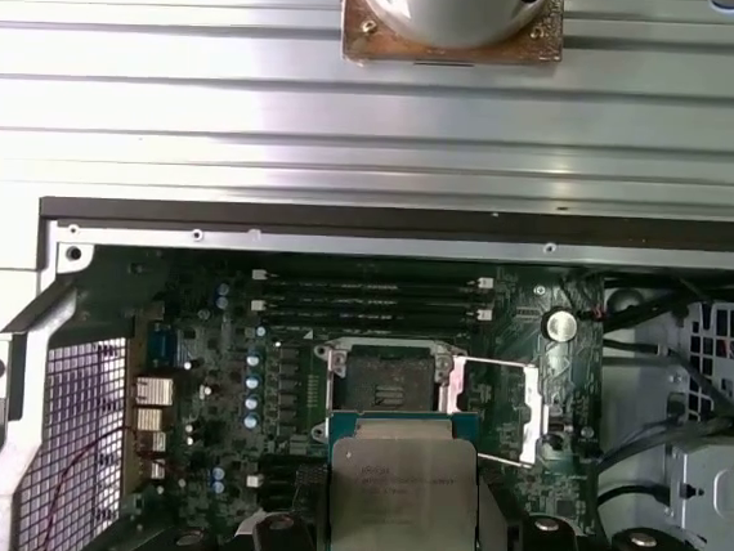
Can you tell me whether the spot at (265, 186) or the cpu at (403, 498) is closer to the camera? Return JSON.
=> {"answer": "cpu at (403, 498)"}
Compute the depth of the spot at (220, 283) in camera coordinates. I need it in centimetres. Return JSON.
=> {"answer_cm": 34.8}
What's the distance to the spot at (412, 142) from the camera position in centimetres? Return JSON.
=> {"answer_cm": 37.3}
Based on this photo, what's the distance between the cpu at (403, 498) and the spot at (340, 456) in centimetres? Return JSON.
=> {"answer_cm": 2.2}
